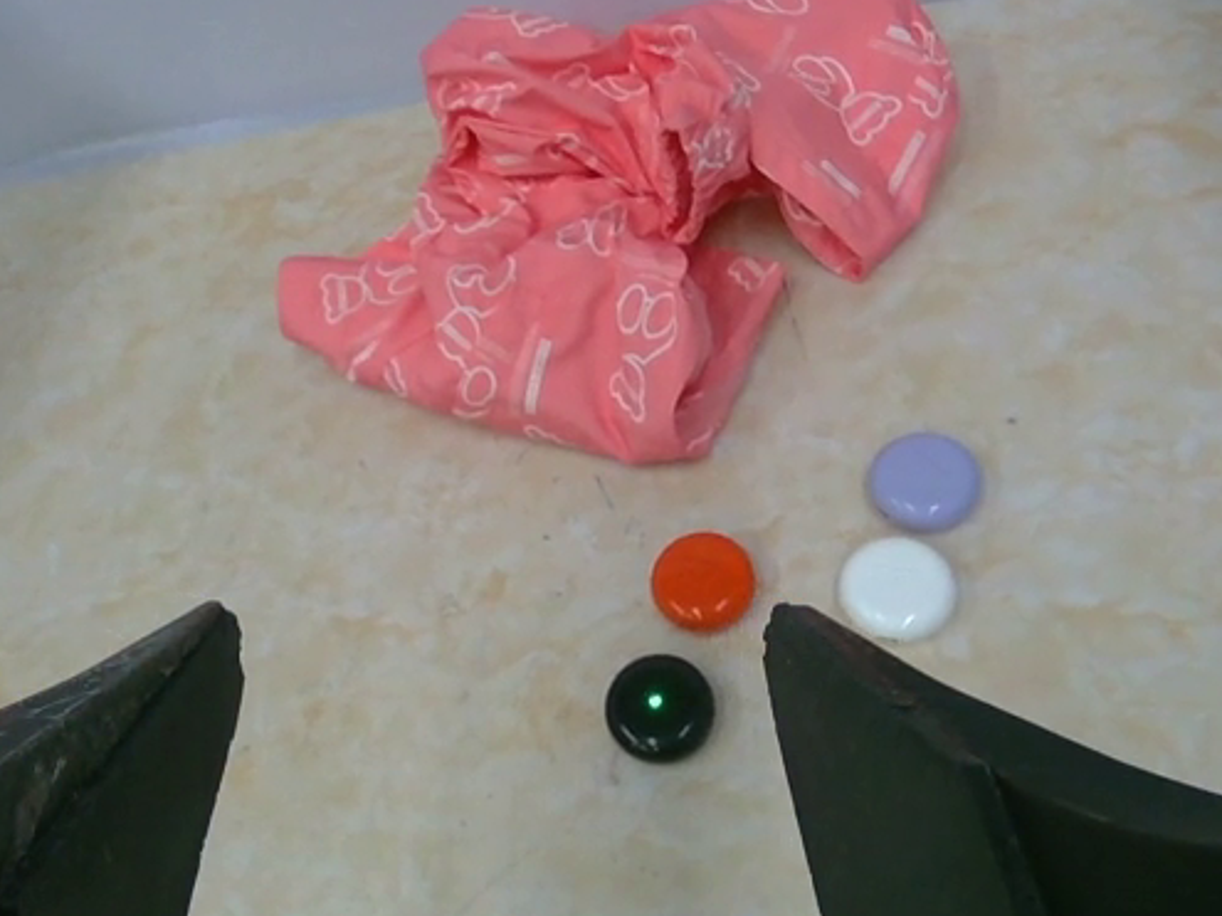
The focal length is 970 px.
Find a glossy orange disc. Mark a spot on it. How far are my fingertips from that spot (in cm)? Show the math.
Where the fingertips would meet: pixel (511, 618), depth ≈ 14.9 cm
Glossy orange disc: pixel (702, 578), depth ≈ 45.2 cm
Forward = object depth - fingertip depth = 45.2 - 14.9 = 30.3 cm
Right of the fingertips ≈ 8.1 cm
Down from the fingertips ≈ 2.3 cm
Distance = √(forward² + right² + down²) = √(30.3² + 8.1² + 2.3²) = 31.4 cm
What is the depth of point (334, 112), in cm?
78.3
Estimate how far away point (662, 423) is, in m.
0.476
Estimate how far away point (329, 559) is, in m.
0.547
